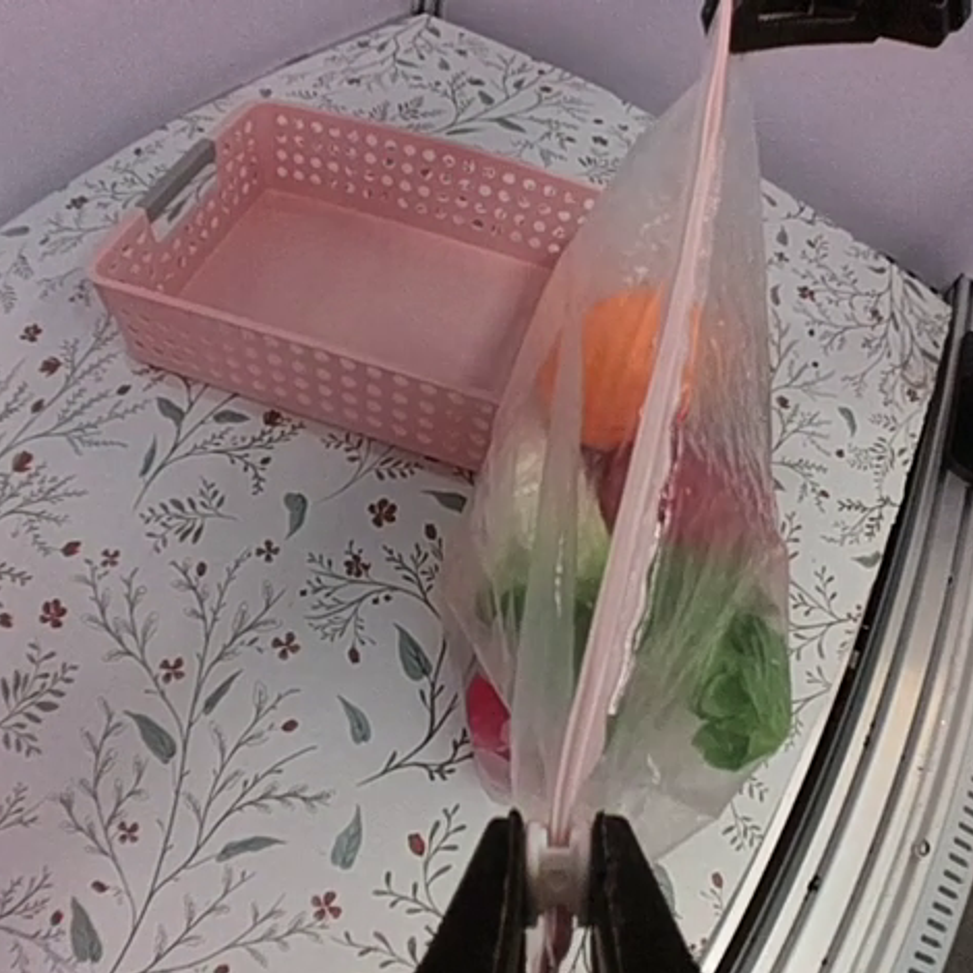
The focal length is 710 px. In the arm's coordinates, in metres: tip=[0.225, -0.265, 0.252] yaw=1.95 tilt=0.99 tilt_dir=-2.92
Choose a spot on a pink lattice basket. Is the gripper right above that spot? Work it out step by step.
Pink lattice basket: at (350, 280)
Going straight down, the gripper lands at: (556, 845)
Offset right in the image ≈ -0.091 m
Offset up in the image ≈ 0.359 m
Image right, in the arm's axes = (cos(yaw), sin(yaw)) = (cos(1.95), sin(1.95)) = (-0.370, 0.929)
Image up, in the arm's axes = (-sin(yaw), cos(yaw)) = (-0.929, -0.370)
Move = offset right × image right + offset up × image up = -0.091 × (-0.370, 0.929) + 0.359 × (-0.929, -0.370) = (-0.300, -0.217) m
Goal = tip + move = (0.225, -0.265) + (-0.300, -0.217) = (-0.075, -0.482) m
Length of the move = √((-0.300)² + (-0.217)²) = 0.370 m
Lined up (within 0.02 m)? 0.370 ≥ 0.02, so no
